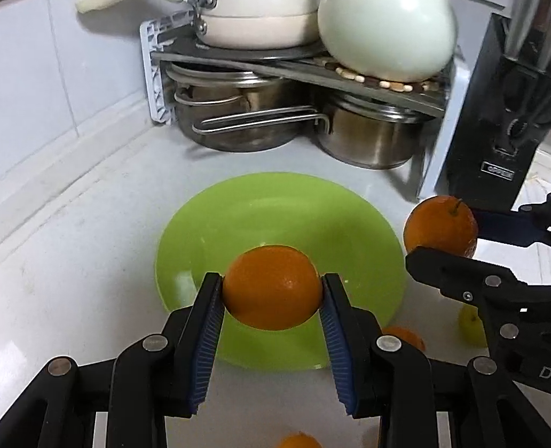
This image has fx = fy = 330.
nearer the camera, point column 435, row 53 or point column 371, row 370:
Point column 371, row 370
nearer the camera, point column 472, row 112 or point column 356, row 309:
Point column 356, row 309
nearer the camera, point column 179, row 53 or point column 104, row 306:
Point column 104, row 306
